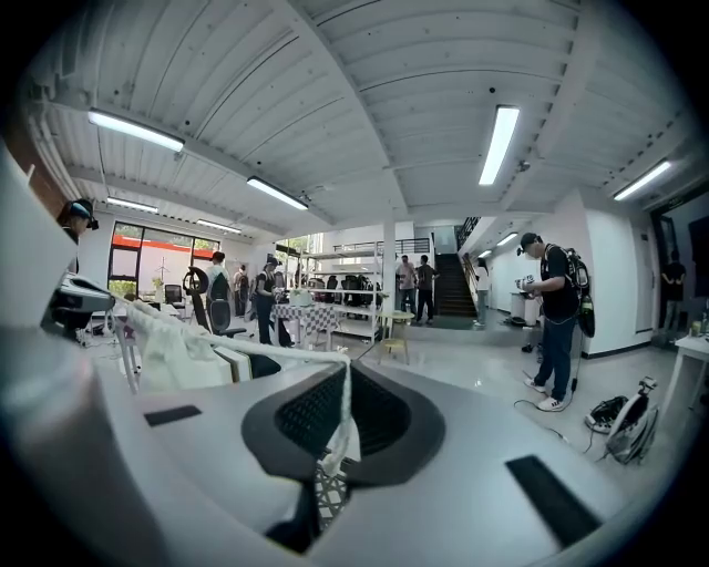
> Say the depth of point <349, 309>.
355.1 cm
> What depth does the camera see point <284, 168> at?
225.0 cm
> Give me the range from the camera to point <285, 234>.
474.6 cm
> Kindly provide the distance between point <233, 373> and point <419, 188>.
336.8 cm
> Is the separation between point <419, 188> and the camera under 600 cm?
Yes
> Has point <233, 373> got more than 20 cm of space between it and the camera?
Yes
